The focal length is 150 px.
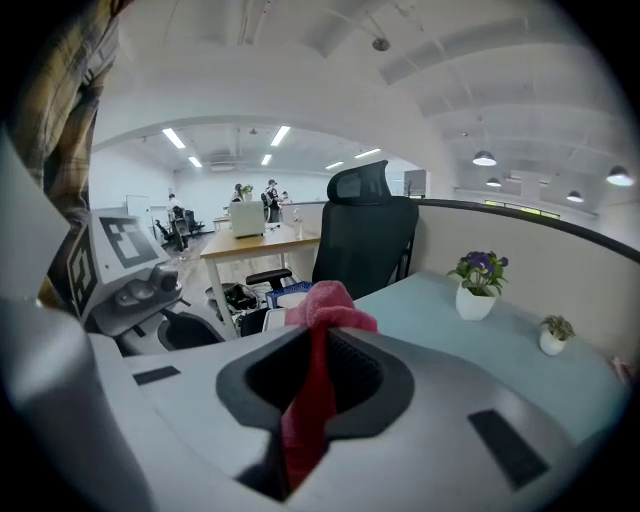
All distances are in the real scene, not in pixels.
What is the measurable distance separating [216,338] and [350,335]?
134 millimetres

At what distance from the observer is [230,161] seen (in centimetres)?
428.5

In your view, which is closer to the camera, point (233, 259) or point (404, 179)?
point (233, 259)

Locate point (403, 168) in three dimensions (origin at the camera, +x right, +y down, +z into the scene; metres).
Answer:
(2.729, -2.771, 4.254)

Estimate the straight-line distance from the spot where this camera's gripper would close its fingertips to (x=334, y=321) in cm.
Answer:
1.7

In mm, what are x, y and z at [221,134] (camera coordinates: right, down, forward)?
(-2708, -3180, 2990)

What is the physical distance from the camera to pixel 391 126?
95.71 inches

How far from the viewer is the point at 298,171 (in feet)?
17.410

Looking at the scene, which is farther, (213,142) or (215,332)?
(213,142)

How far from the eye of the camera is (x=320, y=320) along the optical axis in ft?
0.337

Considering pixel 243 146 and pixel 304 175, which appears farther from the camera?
pixel 304 175

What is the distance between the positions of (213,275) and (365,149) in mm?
5469

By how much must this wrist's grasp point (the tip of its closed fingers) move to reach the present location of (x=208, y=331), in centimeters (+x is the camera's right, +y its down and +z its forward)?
(-10.9, 2.9, 1.5)

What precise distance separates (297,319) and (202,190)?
241.80 inches

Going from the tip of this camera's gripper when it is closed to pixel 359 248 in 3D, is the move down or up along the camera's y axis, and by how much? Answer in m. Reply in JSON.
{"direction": "up", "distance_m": 0.066}

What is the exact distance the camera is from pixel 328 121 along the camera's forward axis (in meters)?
1.984

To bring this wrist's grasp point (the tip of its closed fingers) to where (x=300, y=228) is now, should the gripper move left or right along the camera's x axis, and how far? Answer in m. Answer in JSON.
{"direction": "left", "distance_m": 0.140}

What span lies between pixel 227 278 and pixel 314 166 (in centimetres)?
511.3

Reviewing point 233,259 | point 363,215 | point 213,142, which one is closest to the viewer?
point 363,215

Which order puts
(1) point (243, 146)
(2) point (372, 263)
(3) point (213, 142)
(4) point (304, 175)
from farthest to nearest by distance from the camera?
(4) point (304, 175) → (1) point (243, 146) → (3) point (213, 142) → (2) point (372, 263)

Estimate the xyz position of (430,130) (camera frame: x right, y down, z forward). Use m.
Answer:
(2.894, -3.222, 2.790)

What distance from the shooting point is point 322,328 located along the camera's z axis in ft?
0.334

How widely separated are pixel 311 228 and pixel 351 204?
0.599 m

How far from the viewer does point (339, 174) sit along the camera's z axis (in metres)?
0.667

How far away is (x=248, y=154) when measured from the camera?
4.330 metres

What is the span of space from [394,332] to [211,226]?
6007 millimetres

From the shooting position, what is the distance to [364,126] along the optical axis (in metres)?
2.246
